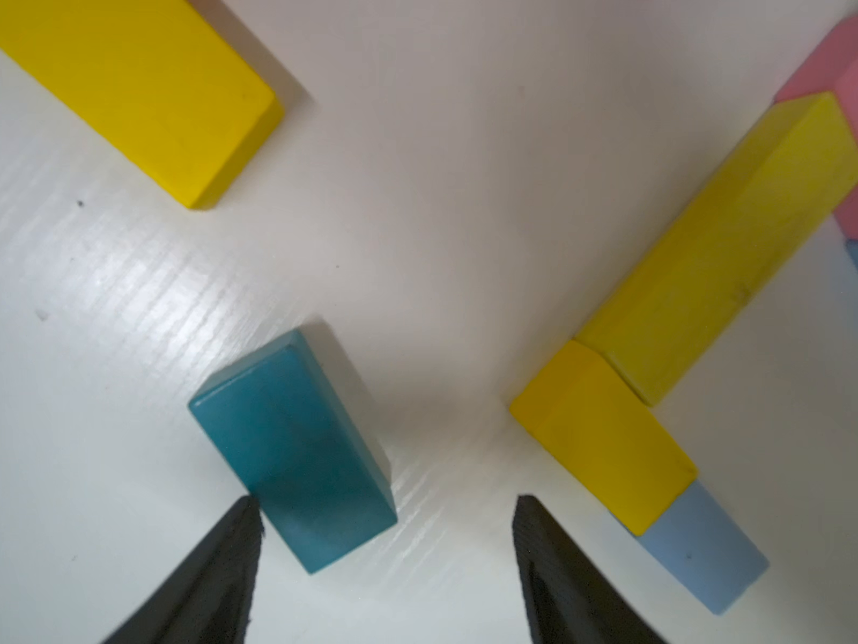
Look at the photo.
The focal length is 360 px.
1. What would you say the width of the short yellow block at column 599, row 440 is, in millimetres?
~29 millimetres
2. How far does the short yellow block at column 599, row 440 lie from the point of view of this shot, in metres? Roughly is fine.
~0.11 metres
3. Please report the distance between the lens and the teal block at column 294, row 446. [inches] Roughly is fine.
~4 inches
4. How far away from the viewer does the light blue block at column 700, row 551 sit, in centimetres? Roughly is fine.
~13 centimetres
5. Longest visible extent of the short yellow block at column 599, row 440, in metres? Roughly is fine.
~0.06 metres
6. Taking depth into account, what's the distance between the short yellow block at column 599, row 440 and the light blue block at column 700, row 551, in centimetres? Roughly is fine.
~7 centimetres
